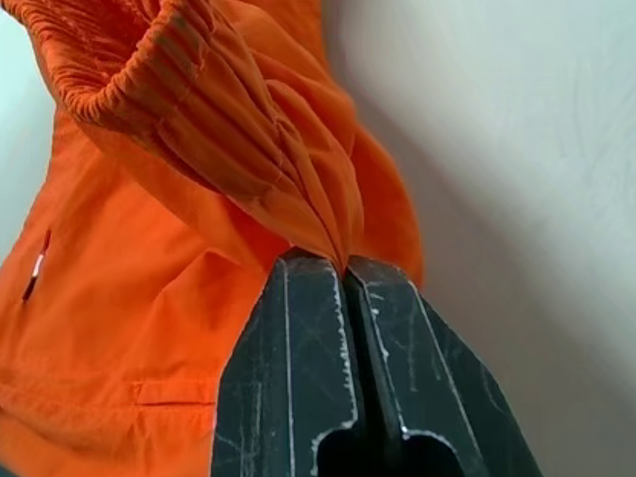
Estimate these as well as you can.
Find the depth of the spot at (126, 408). (Unit: centimeters) No need to be exact. Answer: 18
Tell me how far it is between the spot at (126, 408) and the spot at (207, 87). (Unit: centimeters) No need to be exact. Answer: 13
Which is the more faraway one, the spot at (285, 147) or the spot at (629, 412)? Answer: spot at (629, 412)
